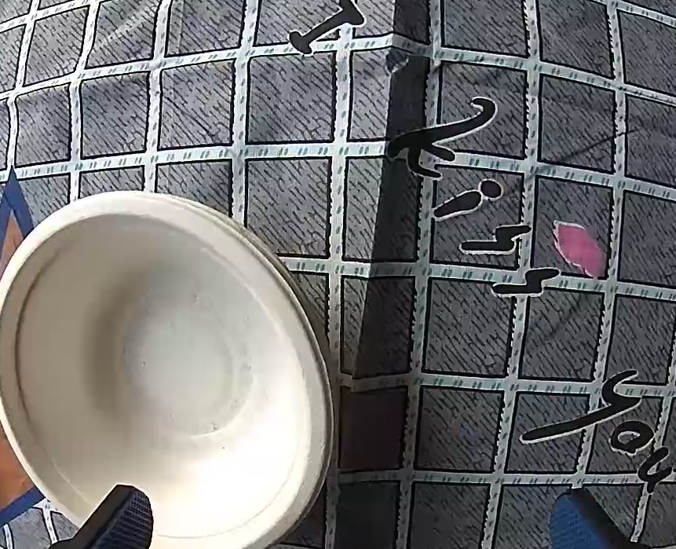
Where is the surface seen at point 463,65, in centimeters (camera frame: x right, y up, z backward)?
(6.9, 12.0, -25.1)

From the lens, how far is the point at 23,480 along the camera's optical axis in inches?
12.17

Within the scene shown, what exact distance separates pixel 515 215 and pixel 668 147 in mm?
115

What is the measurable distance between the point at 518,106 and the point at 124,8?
10.16 inches

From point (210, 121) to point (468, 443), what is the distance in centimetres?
24.3

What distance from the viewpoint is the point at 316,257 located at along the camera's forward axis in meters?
0.27

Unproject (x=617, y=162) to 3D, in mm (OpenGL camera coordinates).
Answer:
(159, 71, -243)

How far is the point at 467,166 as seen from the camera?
0.835 ft

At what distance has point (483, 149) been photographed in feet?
0.83

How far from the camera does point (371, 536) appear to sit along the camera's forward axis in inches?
10.64

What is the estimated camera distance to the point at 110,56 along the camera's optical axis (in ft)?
0.90

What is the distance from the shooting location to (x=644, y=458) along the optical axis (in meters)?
0.26

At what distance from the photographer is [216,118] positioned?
271mm

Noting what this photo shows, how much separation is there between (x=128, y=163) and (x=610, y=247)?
0.957 ft

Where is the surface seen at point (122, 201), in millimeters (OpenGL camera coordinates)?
(-87, 32, -184)

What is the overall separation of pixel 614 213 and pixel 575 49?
0.329 feet

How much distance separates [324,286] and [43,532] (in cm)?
32.1

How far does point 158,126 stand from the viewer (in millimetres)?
274
